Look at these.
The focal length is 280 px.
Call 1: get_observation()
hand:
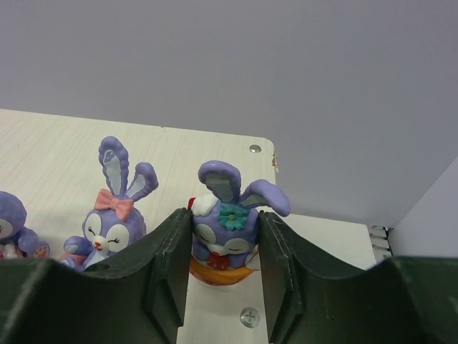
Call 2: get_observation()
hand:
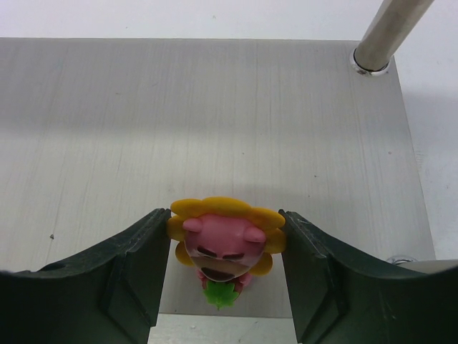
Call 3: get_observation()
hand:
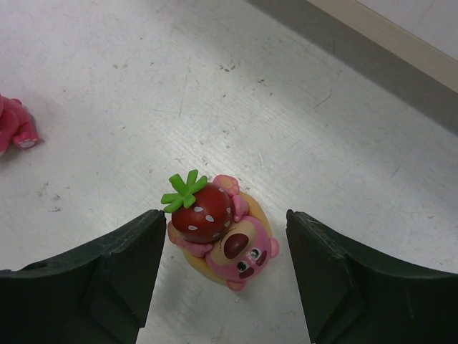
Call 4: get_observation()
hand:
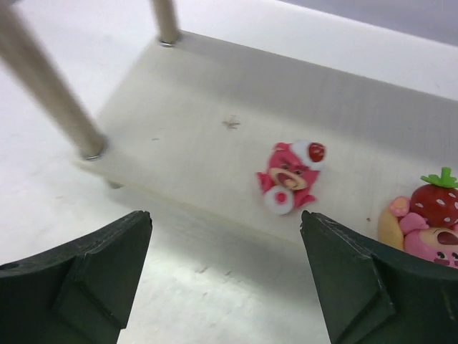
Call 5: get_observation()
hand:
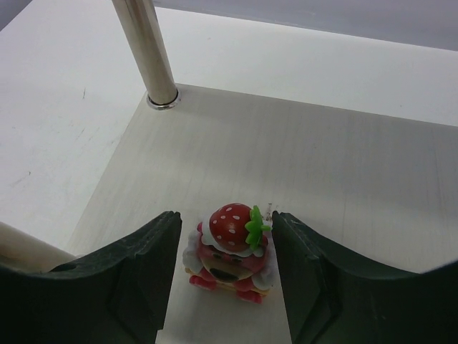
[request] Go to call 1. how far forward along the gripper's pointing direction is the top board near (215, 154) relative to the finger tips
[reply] 10.5 centimeters.
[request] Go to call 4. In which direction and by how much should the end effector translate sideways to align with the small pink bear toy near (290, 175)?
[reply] Right by 4.6 centimeters.
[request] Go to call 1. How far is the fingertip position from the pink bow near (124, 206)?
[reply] 5.3 centimeters.
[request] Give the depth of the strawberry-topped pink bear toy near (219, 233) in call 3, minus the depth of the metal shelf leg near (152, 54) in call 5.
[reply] -7.0 centimeters.
